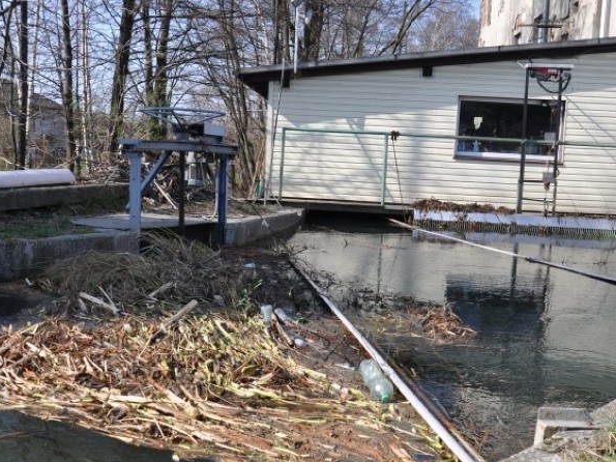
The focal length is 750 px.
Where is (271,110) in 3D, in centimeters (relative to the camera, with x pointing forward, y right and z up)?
(1598, -77, 256)

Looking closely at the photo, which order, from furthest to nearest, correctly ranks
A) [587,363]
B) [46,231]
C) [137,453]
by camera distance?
[46,231] > [587,363] > [137,453]

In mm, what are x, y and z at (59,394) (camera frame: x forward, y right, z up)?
(3990, -1333, -875)

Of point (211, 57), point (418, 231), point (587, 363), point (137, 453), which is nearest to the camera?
point (137, 453)

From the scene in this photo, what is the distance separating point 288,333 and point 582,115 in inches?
488

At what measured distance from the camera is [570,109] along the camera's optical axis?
15.7 m

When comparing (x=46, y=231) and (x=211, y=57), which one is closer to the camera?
(x=46, y=231)

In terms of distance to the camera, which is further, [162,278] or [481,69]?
[481,69]

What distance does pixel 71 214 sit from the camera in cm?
1013

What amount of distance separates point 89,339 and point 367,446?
6.45 feet

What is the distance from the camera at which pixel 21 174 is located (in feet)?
32.1

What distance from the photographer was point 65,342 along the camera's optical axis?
4568mm

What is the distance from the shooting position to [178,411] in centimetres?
376

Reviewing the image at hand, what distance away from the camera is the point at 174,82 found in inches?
738

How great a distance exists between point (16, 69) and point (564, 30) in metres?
14.4

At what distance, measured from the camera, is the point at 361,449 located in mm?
3507

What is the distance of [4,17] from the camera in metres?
13.0

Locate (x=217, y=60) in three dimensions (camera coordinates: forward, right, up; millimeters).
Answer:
(21977, -2638, 4979)

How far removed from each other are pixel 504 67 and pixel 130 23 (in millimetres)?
8092

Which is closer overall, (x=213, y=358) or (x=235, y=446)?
(x=235, y=446)

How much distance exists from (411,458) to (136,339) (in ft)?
6.45

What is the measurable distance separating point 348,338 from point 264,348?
0.86 m

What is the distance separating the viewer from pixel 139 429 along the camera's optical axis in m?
3.59
